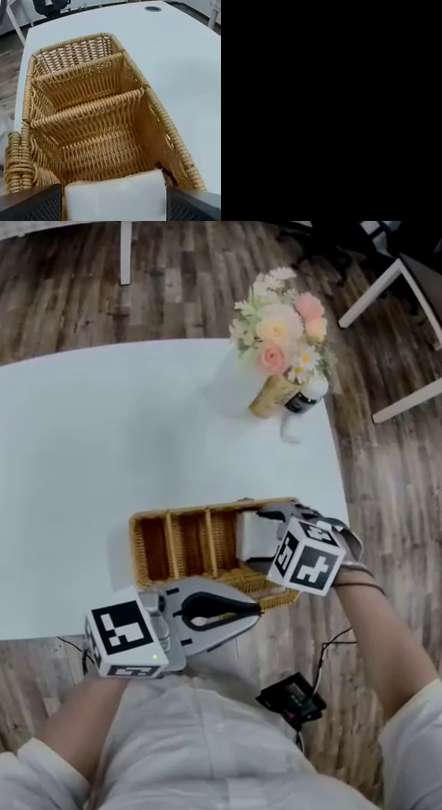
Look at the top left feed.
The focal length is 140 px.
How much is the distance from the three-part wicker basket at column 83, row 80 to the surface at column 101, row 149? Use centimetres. roughly 10 centimetres
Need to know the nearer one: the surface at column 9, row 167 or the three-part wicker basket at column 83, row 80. the surface at column 9, row 167
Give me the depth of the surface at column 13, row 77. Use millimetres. roughly 1461 millimetres
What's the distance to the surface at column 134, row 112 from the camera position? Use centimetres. roughly 16 centimetres
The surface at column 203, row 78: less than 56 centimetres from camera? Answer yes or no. yes
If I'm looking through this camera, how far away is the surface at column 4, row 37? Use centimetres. roughly 218 centimetres
